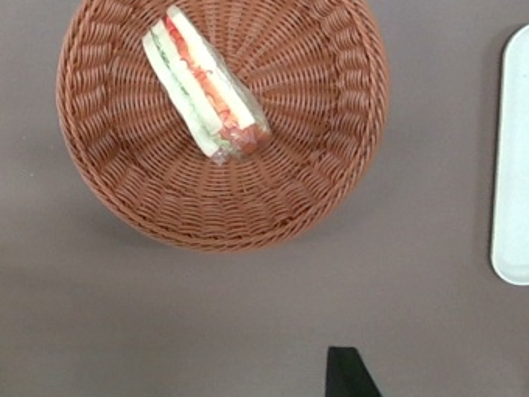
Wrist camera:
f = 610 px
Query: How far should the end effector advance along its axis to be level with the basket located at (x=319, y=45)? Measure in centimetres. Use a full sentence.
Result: Depth-wise, along the approach, the basket lies in front of the fingers by 41.7 centimeters.
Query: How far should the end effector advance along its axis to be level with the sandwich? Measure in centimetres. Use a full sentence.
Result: Depth-wise, along the approach, the sandwich lies in front of the fingers by 33.8 centimeters.
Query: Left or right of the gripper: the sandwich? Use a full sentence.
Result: With respect to the fingers, the sandwich is located on the right.
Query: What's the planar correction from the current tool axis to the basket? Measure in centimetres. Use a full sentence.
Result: The end effector points straight at the basket after shifting 12.7 centimeters to the right and 9.3 centimeters up.
